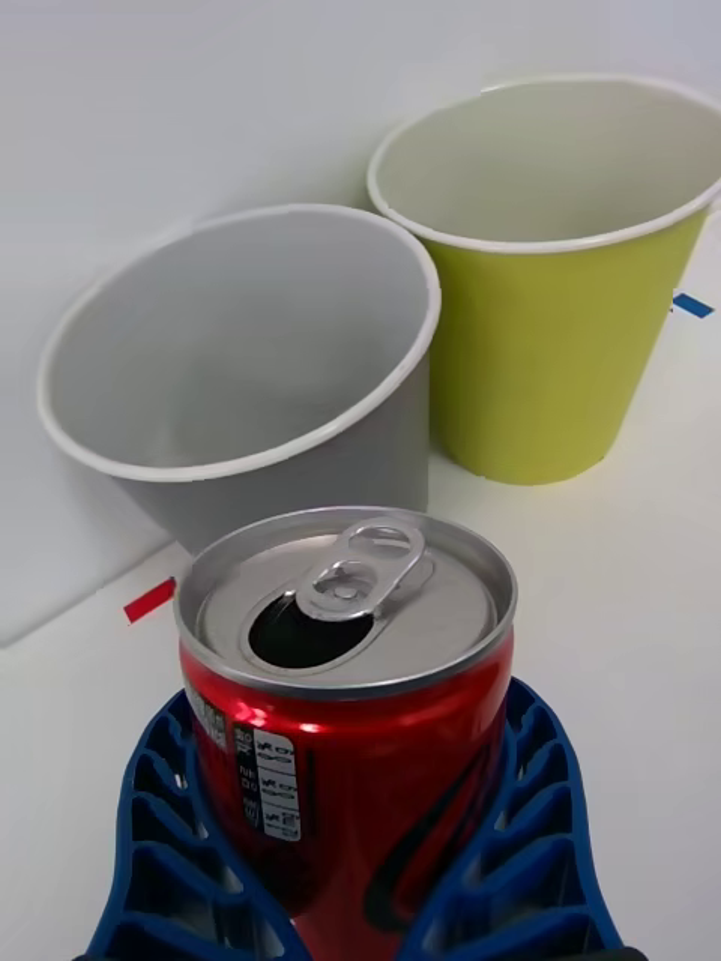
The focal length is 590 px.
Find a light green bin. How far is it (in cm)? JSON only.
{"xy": [549, 280], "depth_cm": 30.2}
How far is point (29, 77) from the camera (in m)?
0.28
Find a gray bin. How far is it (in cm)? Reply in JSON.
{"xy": [250, 376], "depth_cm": 41.2}
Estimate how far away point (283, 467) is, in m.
0.24
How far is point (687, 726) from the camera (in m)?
0.35
